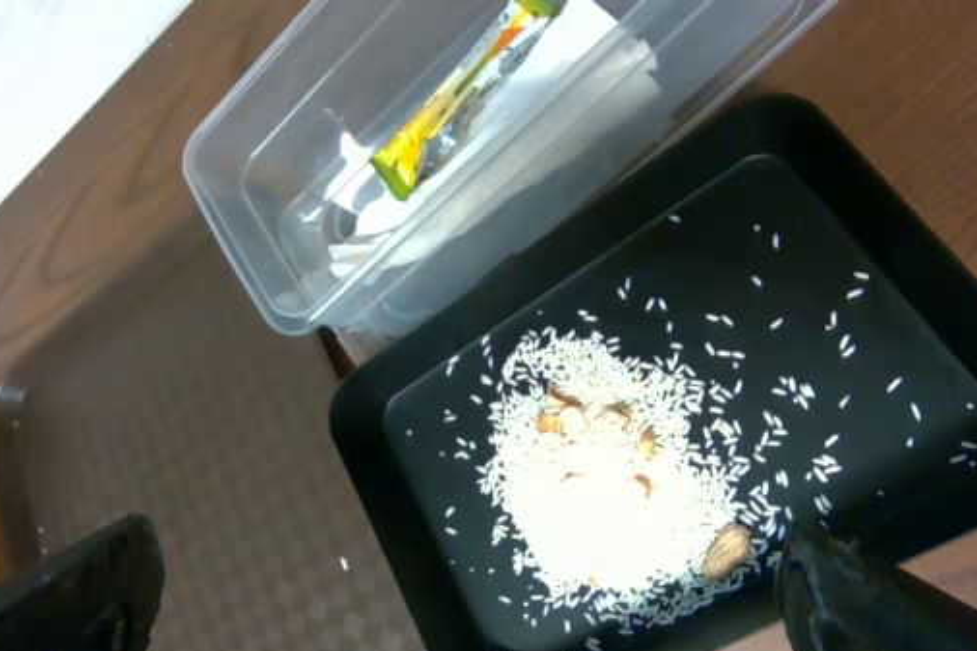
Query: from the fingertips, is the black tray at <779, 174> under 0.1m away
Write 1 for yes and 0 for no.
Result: 0
